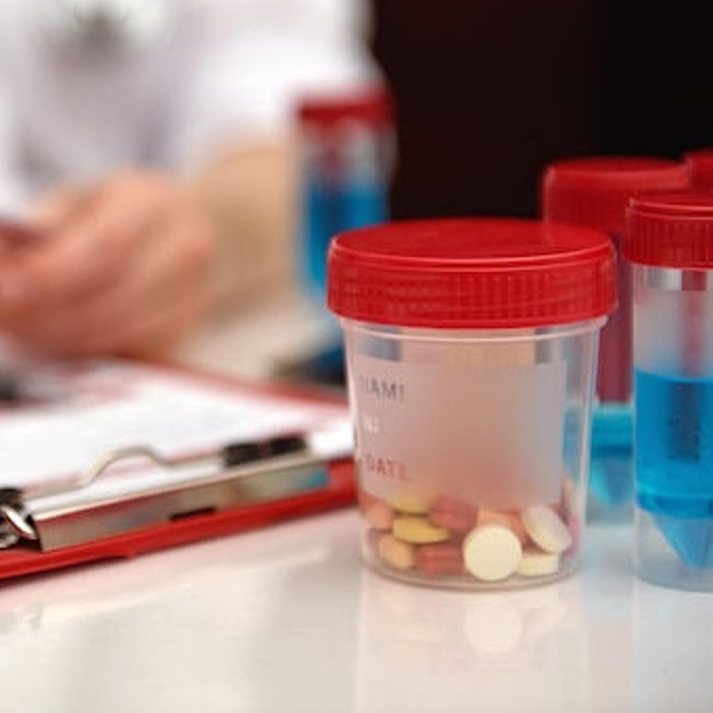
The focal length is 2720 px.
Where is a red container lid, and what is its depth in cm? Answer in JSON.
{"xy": [471, 272], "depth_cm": 62.5}
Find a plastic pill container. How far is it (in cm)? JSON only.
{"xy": [473, 394], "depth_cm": 63.6}
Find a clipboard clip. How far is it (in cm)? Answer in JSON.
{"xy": [147, 504], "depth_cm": 69.2}
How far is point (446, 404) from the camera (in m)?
0.64
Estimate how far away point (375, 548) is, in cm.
67.0
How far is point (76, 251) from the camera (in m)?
0.93
